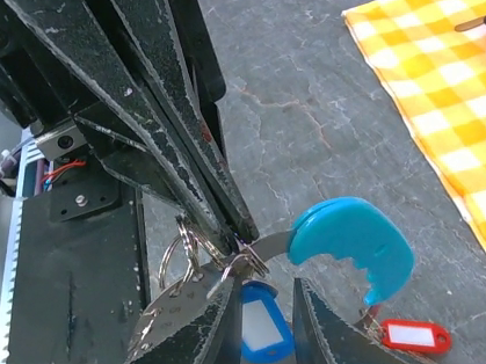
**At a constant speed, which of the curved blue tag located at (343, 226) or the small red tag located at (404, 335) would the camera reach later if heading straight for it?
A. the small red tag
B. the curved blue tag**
A

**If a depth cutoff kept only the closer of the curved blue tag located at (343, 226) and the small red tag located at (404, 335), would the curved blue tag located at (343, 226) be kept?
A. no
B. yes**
B

